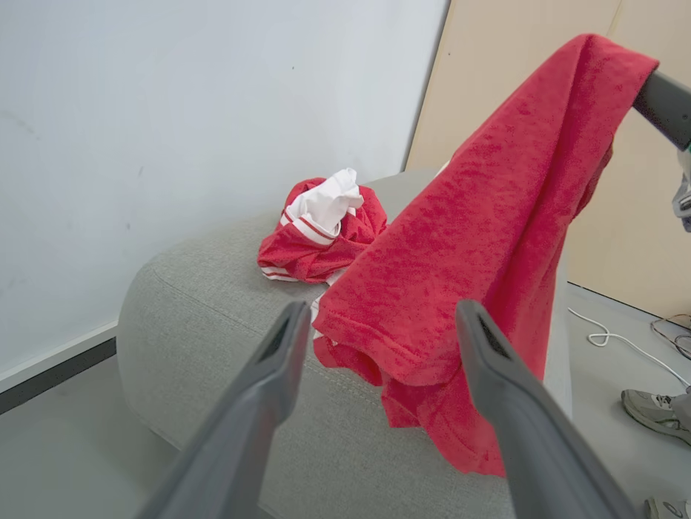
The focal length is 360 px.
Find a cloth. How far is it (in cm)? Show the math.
Pixel: (332, 223)
Edge pixels: (270, 278), (361, 186)
Size in the image = sqrt((361 - 270)^2 + (278 - 186)^2) = 129 px
Actual size ≈ 14.6 cm
Distance = focal length * actual size / size in the image = 360 * 14.6 / 129 = 40.7 cm
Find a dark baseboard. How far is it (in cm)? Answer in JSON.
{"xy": [15, 396], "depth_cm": 55.2}
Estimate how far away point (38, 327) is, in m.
0.554
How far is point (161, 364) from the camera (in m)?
0.416
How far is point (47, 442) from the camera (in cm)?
53.1
